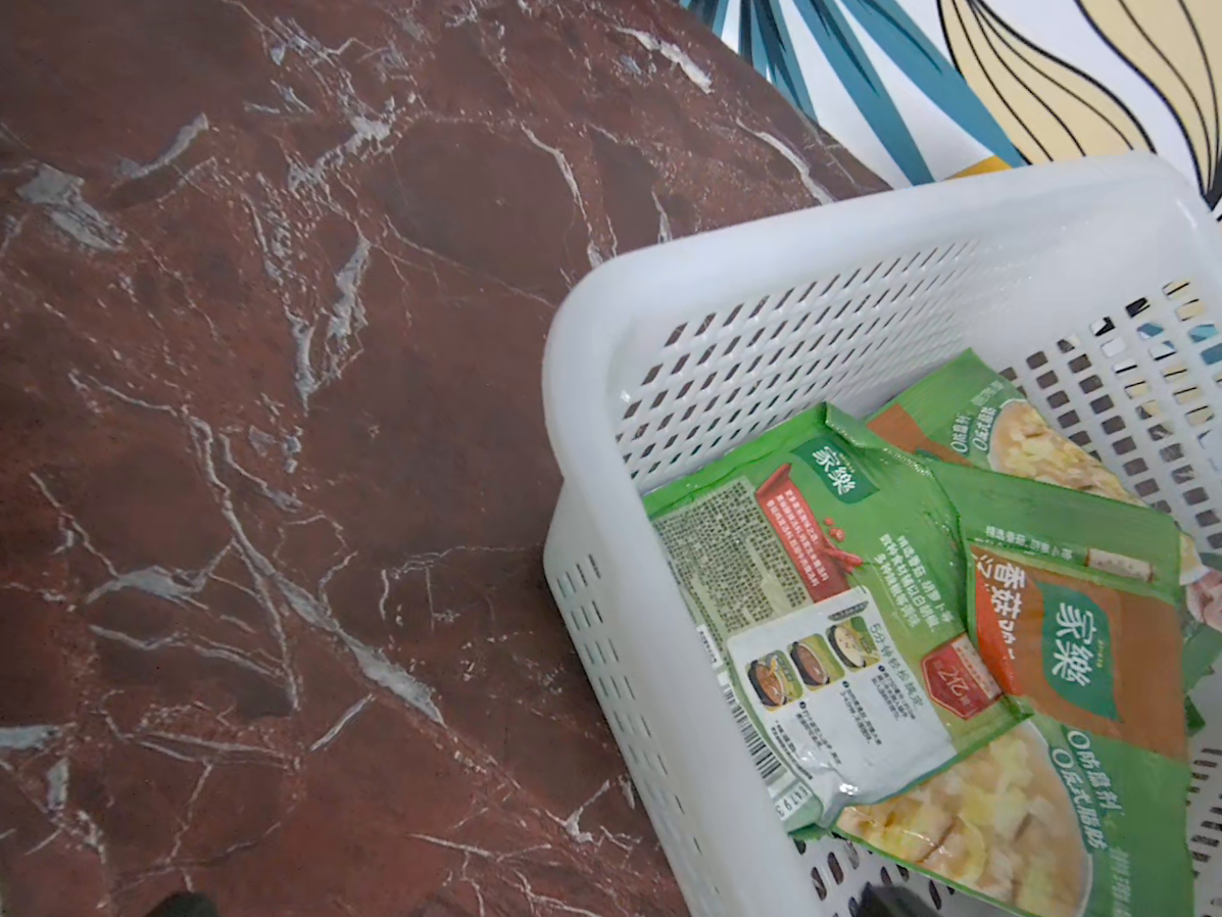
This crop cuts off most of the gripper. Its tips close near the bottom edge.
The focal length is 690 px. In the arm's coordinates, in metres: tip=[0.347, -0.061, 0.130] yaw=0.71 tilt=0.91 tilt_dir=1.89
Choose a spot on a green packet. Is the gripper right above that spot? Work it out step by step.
Green packet: at (813, 528)
Going straight down, the gripper lands at: (356, 853)
Gap right in the picture ≈ 0.150 m
Gap up in the picture ≈ 0.101 m
Picture right, in the arm's axes = (cos(yaw), sin(yaw)) = (cos(0.71), sin(0.71)) = (0.758, 0.652)
Picture up, in the arm's axes = (-sin(yaw), cos(yaw)) = (-0.652, 0.758)
Move = gap right * picture right + gap up * picture up = 0.150 * (0.758, 0.652) + 0.101 * (-0.652, 0.758) = (0.048, 0.174) m
Goal = tip + move = (0.347, -0.061) + (0.048, 0.174) = (0.395, 0.113) m
Distance to move = sqrt(0.048^2 + 0.174^2) = 0.180 m
Lined up (within 0.02 m)? 0.180 >= 0.02, so no
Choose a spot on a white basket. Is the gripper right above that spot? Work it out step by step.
White basket: at (1071, 269)
Going straight down, the gripper lands at: (356, 853)
Gap right in the picture ≈ 0.280 m
Gap up in the picture ≈ 0.221 m
Picture right, in the arm's axes = (cos(yaw), sin(yaw)) = (cos(0.71), sin(0.71)) = (0.758, 0.652)
Picture up, in the arm's axes = (-sin(yaw), cos(yaw)) = (-0.652, 0.758)
Move = gap right * picture right + gap up * picture up = 0.280 * (0.758, 0.652) + 0.221 * (-0.652, 0.758) = (0.068, 0.350) m
Goal = tip + move = (0.347, -0.061) + (0.068, 0.350) = (0.415, 0.289) m
Distance to move = sqrt(0.068^2 + 0.350^2) = 0.357 m
Lined up (within 0.02 m)? 0.357 >= 0.02, so no
